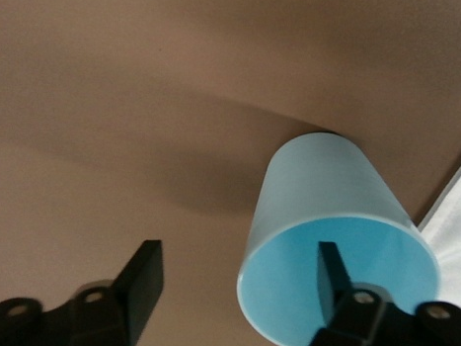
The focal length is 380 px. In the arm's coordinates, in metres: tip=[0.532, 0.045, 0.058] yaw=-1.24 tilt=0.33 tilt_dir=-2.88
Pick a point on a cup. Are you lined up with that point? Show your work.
Cup: at (324, 193)
Where the gripper would land: (238, 272)
Error right in the image ≈ 0.034 m
Error up in the image ≈ 0.043 m
Image right, in the arm's axes = (cos(yaw), sin(yaw)) = (cos(-1.24), sin(-1.24)) = (0.325, -0.946)
Image up, in the arm's axes = (-sin(yaw), cos(yaw)) = (0.946, 0.325)
Move = error right * image right + error up * image up = 0.034 * (0.325, -0.946) + 0.043 * (0.946, 0.325) = (0.052, -0.018) m
Target = tip + move = (0.532, 0.045) + (0.052, -0.018) = (0.584, 0.027) m
Distance to move = sqrt(0.052^2 + (-0.018)^2) = 0.055 m
Lined up (within 0.02 m)? 0.055 >= 0.02, so no
